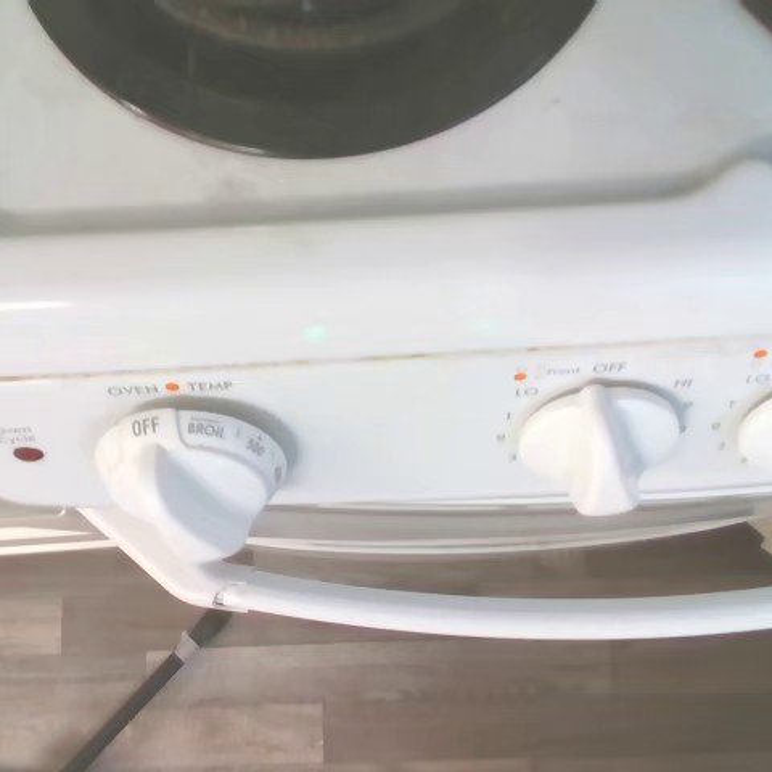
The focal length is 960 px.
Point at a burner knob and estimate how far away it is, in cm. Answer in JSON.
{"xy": [600, 447], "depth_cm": 29.0}
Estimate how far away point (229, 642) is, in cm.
116.3
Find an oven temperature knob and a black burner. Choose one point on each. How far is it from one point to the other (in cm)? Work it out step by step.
Oven temperature knob: at (193, 467), depth ≈ 29.1 cm
Black burner: at (303, 65), depth ≈ 27.3 cm
Difference in the image plane ≈ 12.0 cm
Depth difference = 29.1 - 27.3 = 1.8 cm
Total distance = √(difference in the image plane² + depth difference²) = √(12.0² + 1.8²) = 12.1 cm
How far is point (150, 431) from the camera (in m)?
0.288
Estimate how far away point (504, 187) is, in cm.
27.6
